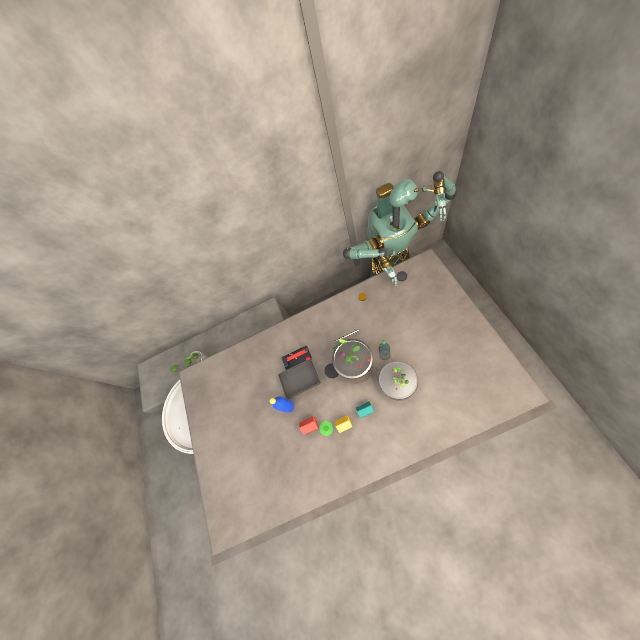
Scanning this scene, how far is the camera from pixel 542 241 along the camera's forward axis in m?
1.675

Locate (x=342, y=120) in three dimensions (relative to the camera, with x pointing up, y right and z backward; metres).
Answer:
(1.009, 0.114, -1.459)

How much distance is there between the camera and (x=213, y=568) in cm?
215.5

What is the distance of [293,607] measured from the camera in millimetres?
1959

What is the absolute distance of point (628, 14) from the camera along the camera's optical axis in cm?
93.4

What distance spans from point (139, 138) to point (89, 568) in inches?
100.42

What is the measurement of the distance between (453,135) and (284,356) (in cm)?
173.8

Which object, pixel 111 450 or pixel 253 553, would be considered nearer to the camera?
pixel 253 553

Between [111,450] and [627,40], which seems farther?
[111,450]

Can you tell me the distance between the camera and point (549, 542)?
1.797 metres

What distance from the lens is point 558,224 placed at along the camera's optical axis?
1526 mm

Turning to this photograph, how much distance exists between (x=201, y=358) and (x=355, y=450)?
1490 millimetres

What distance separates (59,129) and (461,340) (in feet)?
6.655

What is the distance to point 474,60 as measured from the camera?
1.464 meters

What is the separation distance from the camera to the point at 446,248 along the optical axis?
2728 mm

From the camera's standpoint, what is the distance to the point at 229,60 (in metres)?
1.100

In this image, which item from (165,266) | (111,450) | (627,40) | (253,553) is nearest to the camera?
(627,40)

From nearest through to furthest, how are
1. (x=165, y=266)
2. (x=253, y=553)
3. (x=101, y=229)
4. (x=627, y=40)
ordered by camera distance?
1. (x=627, y=40)
2. (x=101, y=229)
3. (x=165, y=266)
4. (x=253, y=553)

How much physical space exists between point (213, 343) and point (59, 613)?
69.05 inches

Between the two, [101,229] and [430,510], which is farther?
[430,510]

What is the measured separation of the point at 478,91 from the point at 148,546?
152.68 inches

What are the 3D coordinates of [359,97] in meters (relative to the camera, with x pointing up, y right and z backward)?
(1.078, 0.191, -1.398)

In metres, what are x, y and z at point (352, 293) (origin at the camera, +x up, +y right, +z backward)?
(0.174, 0.213, -1.893)
